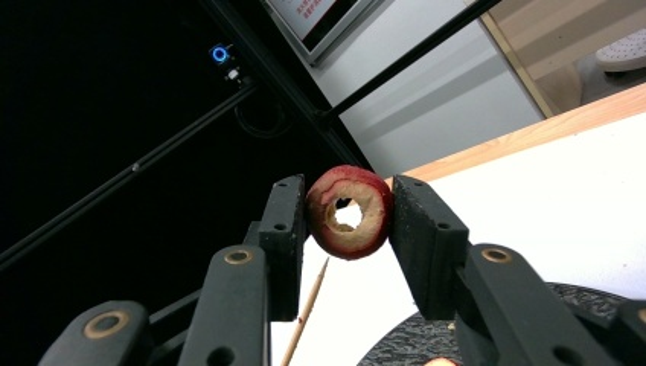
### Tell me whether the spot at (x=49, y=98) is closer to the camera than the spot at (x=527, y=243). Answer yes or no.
No

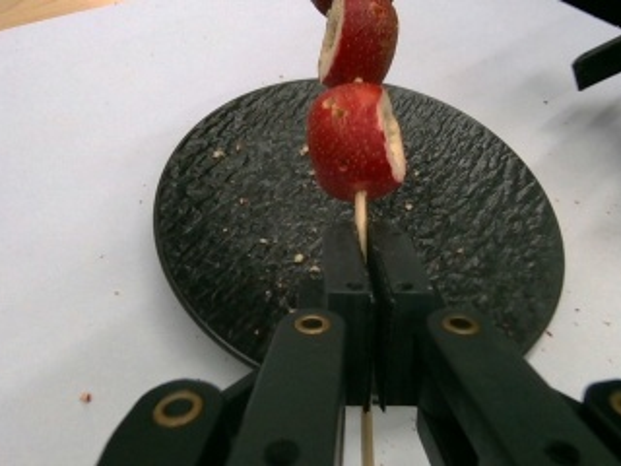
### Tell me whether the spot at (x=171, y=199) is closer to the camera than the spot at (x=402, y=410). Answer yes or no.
No

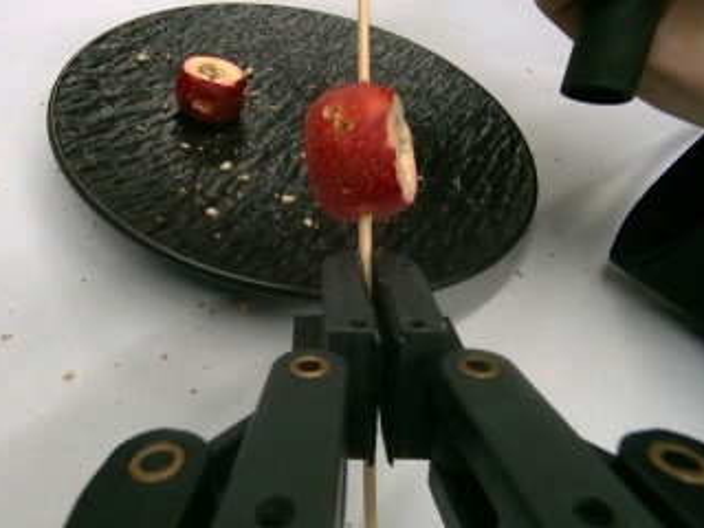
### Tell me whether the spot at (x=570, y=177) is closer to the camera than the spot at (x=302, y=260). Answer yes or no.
No

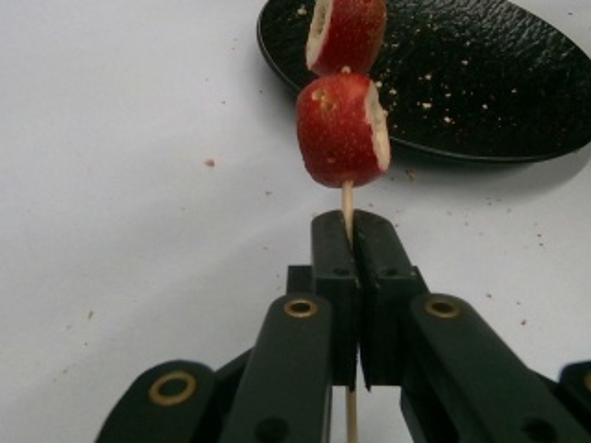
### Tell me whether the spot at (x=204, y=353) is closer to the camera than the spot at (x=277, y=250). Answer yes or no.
Yes

